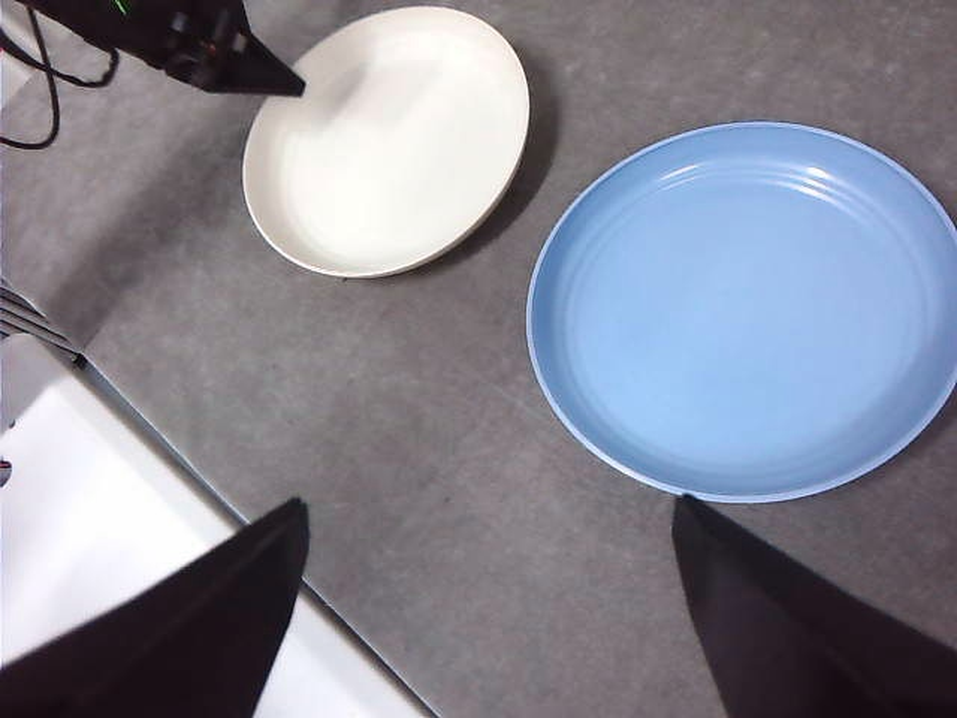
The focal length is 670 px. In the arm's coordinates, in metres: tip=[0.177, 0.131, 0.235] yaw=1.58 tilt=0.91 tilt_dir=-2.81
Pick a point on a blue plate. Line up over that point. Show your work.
Blue plate: pixel (748, 299)
Spot straight below the gripper: (665, 630)
Error right in the picture ≈ 0.059 m
Error up in the picture ≈ 0.153 m
Picture right, in the arm's axes = (cos(yaw), sin(yaw)) = (cos(1.58), sin(1.58)) = (-0.009, 1.000)
Picture up, in the arm's axes = (-sin(yaw), cos(yaw)) = (-1.000, -0.009)
Move = error right × picture right + error up × picture up = 0.059 × (-0.009, 1.000) + 0.153 × (-1.000, -0.009) = (-0.154, 0.058) m
New position = tip + move = (0.177, 0.131) + (-0.154, 0.058) = (0.023, 0.189) m
Length of the move = √((-0.154)² + 0.058²) = 0.165 m
Lined up already (within 0.02 m)? 0.165 ≥ 0.02, so no
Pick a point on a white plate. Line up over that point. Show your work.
White plate: pixel (391, 135)
Spot straight below the gripper: (665, 630)
Error right in the picture ≈ -0.147 m
Error up in the picture ≈ 0.317 m
Picture right, in the arm's axes = (cos(yaw), sin(yaw)) = (cos(1.58), sin(1.58)) = (-0.009, 1.000)
Picture up, in the arm's axes = (-sin(yaw), cos(yaw)) = (-1.000, -0.009)
Move = error right × picture right + error up × picture up = -0.147 × (-0.009, 1.000) + 0.317 × (-1.000, -0.009) = (-0.316, -0.150) m
New position = tip + move = (0.177, 0.131) + (-0.316, -0.150) = (-0.139, -0.019) m
Length of the move = √((-0.316)² + (-0.150)²) = 0.350 m
Lined up already (within 0.02 m)? 0.350 ≥ 0.02, so no
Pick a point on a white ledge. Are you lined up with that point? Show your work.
White ledge: pixel (90, 510)
Spot straight below the gripper: (665, 630)
Error right in the picture ≈ -0.347 m
Error up in the picture ≈ 0.076 m
Picture right, in the arm's axes = (cos(yaw), sin(yaw)) = (cos(1.58), sin(1.58)) = (-0.009, 1.000)
Picture up, in the arm's axes = (-sin(yaw), cos(yaw)) = (-1.000, -0.009)
Move = error right × picture right + error up × picture up = -0.347 × (-0.009, 1.000) + 0.076 × (-1.000, -0.009) = (-0.073, -0.348) m
New position = tip + move = (0.177, 0.131) + (-0.073, -0.348) = (0.104, -0.217) m
Length of the move = √((-0.073)² + (-0.348)²) = 0.356 m
Lined up (within 0.02 m)? 0.356 ≥ 0.02, so no
